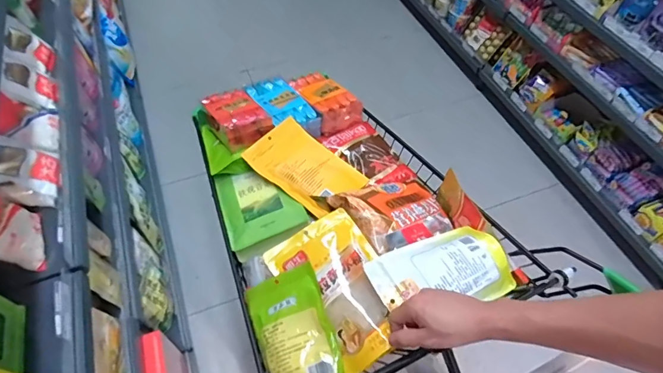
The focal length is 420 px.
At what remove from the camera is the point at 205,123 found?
100.4 cm

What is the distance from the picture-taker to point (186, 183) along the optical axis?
1.88m

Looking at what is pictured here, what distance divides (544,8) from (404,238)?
1.48 m

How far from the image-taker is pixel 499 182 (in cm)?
190.2

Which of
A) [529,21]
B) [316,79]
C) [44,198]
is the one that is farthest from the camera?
[529,21]

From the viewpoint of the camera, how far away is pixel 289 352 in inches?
23.92

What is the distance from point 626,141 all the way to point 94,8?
7.226 feet

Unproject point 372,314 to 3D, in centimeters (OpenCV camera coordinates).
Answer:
(6.0, 18.7, 62.0)

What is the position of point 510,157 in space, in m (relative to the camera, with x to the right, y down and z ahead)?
(0.796, -0.128, 1.894)

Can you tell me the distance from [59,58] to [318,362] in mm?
1103

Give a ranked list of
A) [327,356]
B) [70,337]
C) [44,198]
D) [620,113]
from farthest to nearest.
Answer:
[620,113], [44,198], [70,337], [327,356]

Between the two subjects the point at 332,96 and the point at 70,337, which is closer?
the point at 70,337

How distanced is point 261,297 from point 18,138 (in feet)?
2.22

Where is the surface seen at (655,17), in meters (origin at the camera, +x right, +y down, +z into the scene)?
(1.017, -0.530, 1.332)

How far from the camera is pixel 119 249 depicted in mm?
1143

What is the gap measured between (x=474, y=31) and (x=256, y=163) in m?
1.70

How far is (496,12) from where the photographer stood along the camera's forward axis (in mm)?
1957

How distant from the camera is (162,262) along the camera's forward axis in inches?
56.18

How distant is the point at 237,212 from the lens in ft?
2.65

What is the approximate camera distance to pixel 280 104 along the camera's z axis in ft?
3.12

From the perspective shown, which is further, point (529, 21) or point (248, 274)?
point (529, 21)

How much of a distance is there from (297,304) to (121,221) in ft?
2.75

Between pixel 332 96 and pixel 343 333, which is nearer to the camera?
pixel 343 333
